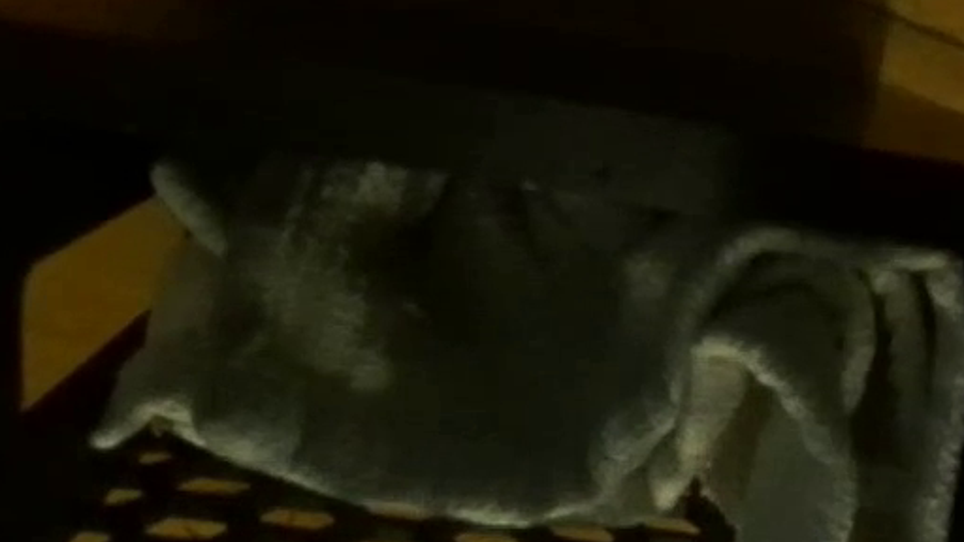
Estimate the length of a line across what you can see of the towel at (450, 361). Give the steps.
Physical span ≈ 12.1 cm
Edges: (153, 302), (957, 463)
Span in pixels = √((957 − 153)² + (463 − 302)²) = 820 px
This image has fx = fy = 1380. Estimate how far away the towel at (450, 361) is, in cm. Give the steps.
Depth = focal length × physical span / span in pixels = 1380 × 12.1 / 820 = 20.4 cm
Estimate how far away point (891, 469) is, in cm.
18.6
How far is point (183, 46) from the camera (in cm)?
15.6
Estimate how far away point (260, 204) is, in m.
0.20
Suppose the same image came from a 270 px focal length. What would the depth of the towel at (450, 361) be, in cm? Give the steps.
Depth = focal length × physical span / span in pixels = 270 × 12.1 / 820 = 4.0 cm
